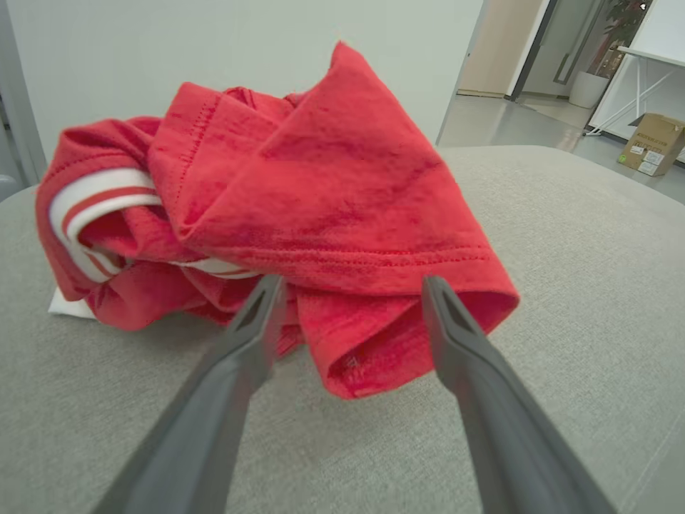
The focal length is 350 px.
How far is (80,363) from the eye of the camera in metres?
0.191

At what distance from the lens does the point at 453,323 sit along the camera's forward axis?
0.294 feet

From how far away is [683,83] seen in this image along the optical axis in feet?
7.953

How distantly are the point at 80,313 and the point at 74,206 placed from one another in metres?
0.111

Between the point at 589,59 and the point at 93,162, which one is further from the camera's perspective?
the point at 589,59

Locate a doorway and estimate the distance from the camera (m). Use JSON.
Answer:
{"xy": [497, 50], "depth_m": 3.081}

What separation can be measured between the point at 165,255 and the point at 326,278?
68 millimetres

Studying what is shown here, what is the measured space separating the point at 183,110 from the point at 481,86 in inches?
146.57

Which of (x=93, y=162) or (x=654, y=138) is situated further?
(x=654, y=138)

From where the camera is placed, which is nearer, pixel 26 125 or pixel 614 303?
pixel 614 303

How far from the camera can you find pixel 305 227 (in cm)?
13.7

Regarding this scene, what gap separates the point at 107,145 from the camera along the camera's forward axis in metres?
0.146

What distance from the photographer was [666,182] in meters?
2.277

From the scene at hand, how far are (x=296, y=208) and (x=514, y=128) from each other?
2996mm

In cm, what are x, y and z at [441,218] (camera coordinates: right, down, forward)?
(4.0, -1.6, 14.4)

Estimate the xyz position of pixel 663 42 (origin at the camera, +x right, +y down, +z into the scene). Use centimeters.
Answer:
(227.5, -152.4, 237.0)

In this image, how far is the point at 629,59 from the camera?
2.623 metres

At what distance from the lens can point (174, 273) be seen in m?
0.172
